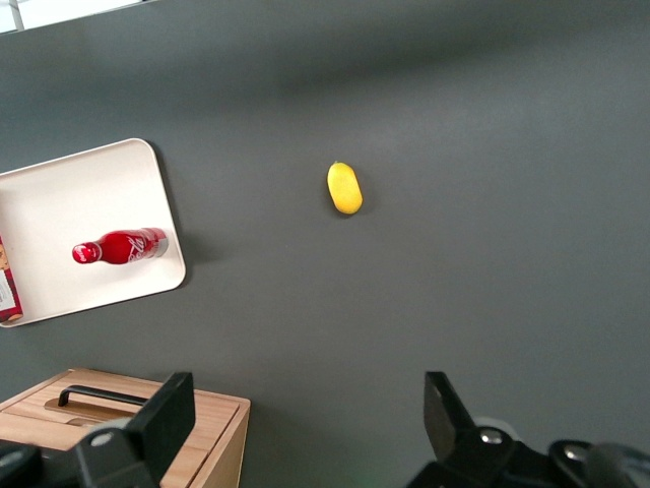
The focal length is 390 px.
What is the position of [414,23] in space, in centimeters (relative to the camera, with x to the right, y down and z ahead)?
(13.6, -35.2, 62.0)

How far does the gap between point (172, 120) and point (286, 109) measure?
0.640 ft

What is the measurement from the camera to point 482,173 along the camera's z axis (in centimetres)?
63.6

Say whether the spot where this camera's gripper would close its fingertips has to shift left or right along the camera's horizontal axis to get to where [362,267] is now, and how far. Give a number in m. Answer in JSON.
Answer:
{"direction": "right", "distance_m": 0.064}

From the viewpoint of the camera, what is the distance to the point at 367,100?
634 mm

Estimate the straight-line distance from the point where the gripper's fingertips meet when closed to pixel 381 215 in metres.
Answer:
0.51

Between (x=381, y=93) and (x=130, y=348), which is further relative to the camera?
(x=130, y=348)

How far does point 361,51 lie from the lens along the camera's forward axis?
629 mm

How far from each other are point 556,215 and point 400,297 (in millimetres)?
287

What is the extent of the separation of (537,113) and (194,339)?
68.5cm

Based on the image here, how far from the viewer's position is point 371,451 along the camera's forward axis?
0.68 m

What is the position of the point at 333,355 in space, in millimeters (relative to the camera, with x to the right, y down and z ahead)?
(7, 190, 673)

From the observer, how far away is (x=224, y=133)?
2.138 feet

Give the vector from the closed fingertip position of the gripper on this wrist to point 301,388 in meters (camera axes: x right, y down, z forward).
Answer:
(-0.040, 0.198, 0.526)

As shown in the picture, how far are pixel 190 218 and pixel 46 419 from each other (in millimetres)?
348

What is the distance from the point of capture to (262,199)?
657 mm

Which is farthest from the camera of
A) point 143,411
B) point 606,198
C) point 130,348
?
point 130,348

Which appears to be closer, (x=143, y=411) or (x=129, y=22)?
(x=143, y=411)

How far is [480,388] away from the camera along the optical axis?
0.67m

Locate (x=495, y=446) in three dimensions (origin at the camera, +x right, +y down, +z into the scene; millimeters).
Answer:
(38, 47, 90)

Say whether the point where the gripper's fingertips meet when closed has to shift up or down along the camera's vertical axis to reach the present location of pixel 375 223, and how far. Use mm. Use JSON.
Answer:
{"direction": "up", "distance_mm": 89}

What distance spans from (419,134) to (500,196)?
16.6 cm

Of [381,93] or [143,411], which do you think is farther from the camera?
[381,93]

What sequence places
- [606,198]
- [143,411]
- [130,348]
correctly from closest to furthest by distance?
[143,411], [606,198], [130,348]

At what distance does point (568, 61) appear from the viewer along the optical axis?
2.010 ft

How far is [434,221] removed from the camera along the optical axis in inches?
25.45

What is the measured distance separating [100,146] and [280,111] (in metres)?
0.32
